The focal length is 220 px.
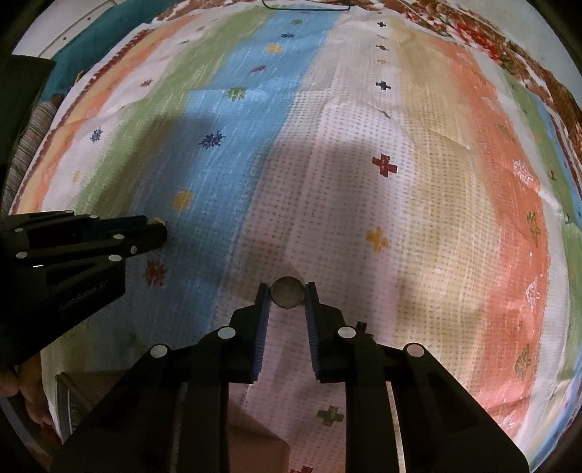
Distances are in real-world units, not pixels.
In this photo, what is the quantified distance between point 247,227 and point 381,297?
9.2 centimetres

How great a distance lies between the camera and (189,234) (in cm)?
14.3

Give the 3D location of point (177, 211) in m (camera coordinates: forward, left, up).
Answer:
(0.149, 0.083, 0.019)

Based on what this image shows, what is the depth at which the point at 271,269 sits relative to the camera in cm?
13.1

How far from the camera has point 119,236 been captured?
100 millimetres

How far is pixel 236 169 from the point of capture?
153 millimetres

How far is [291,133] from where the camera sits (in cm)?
15.8

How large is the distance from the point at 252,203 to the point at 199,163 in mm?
61

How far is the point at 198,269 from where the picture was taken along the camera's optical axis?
0.446 ft

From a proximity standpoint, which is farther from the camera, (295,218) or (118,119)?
(118,119)

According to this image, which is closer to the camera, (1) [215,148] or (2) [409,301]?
(2) [409,301]

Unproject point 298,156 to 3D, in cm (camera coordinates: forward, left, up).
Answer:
(15.1, -0.6, 5.8)

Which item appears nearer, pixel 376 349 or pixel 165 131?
pixel 376 349

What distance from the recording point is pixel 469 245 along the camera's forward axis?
124 millimetres

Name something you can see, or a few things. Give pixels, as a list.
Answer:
- plain silver ring [287, 295]
- thin black cord [305, 5]

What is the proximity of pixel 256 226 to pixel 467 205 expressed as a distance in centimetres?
15.9

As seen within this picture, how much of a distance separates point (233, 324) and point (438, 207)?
0.149m

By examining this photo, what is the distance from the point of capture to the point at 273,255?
134mm
